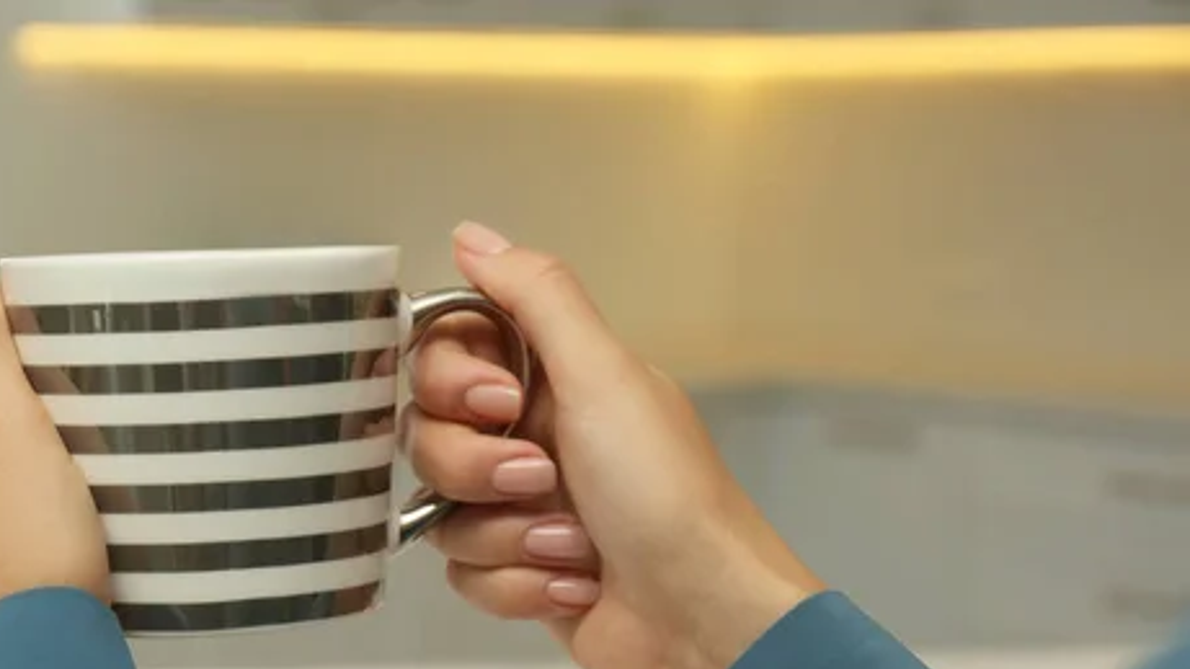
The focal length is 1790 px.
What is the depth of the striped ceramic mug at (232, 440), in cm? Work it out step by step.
Endpoints: (22, 368), (528, 368)
Physical size ~ 14.4 cm
Size in pixels = 528 - 22 = 506 px
Depth = focal length * physical size / size in pixels = 1790 * 14.4 / 506 = 50.9 cm
